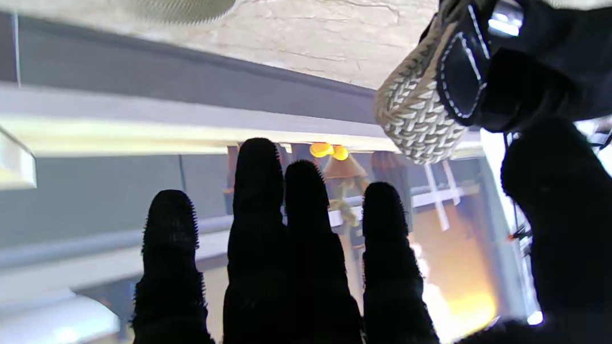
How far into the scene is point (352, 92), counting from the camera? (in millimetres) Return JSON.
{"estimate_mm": 658}

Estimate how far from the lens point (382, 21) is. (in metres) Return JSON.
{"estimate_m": 0.407}

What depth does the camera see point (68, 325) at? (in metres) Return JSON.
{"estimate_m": 0.282}

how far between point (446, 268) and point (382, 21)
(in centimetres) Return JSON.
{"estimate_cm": 60.7}

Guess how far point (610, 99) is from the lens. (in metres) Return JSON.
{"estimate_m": 0.154}

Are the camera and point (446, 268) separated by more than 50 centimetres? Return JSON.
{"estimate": true}

